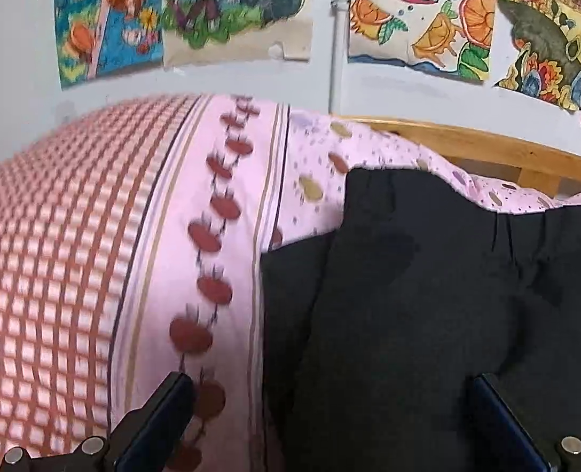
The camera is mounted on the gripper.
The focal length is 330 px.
[request] How far apart are the pink apple-print bedcover @ (241,242) and the spot at (210,164) in real space, point to point (mm)? Answer in a sentence.
[reply] From the pink apple-print bedcover @ (241,242) to the spot at (210,164) it is 51 millimeters.
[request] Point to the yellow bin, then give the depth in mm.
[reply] There isn't a yellow bin in this view.
